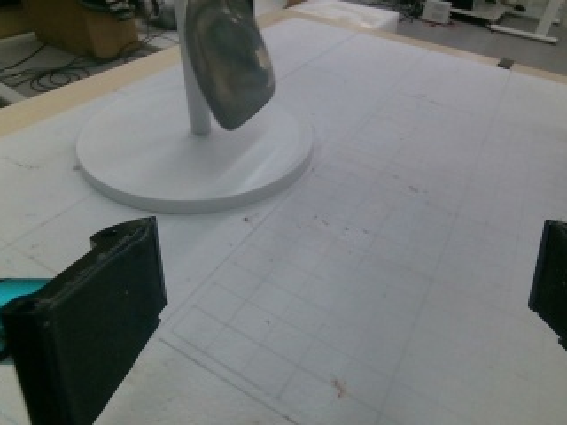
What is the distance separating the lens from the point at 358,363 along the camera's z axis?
206 millimetres

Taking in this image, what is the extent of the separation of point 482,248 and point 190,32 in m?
0.251

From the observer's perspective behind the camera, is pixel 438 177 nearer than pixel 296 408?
No

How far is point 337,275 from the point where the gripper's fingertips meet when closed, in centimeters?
14.4

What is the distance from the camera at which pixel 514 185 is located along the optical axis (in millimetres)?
337

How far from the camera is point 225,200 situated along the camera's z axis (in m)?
0.291

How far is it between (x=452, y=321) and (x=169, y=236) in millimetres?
194

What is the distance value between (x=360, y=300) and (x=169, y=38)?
2417 millimetres

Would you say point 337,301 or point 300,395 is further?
point 337,301

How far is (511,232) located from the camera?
288mm

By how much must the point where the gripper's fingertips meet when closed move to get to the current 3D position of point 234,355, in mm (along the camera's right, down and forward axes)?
(-43, 69, 96)

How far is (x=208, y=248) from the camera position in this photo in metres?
0.265

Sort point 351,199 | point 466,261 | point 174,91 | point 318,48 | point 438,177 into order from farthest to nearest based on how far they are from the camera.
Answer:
point 318,48, point 174,91, point 438,177, point 351,199, point 466,261

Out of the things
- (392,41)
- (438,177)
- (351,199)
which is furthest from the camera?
(392,41)

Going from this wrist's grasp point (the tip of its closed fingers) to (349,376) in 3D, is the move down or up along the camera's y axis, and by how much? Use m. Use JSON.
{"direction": "down", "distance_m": 0.079}

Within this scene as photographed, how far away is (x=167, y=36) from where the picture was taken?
2295 millimetres

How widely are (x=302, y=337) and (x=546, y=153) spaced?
34.0 centimetres

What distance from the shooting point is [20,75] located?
6.228ft

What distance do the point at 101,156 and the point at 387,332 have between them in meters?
0.258

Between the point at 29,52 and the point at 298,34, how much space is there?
210.0cm

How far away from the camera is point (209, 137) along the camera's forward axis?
35.2 cm

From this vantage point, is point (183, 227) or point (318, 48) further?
point (318, 48)

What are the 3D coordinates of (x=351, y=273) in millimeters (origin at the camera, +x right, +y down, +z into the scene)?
(45, 41, 253)

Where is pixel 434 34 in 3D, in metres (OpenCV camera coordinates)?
(1.131, -1.330, 2.791)

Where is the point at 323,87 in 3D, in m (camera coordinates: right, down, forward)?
(0.049, -0.153, 0.470)

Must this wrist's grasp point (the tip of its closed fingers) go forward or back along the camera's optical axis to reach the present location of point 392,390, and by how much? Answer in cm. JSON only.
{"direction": "forward", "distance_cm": 8.3}

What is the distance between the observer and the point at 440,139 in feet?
1.285
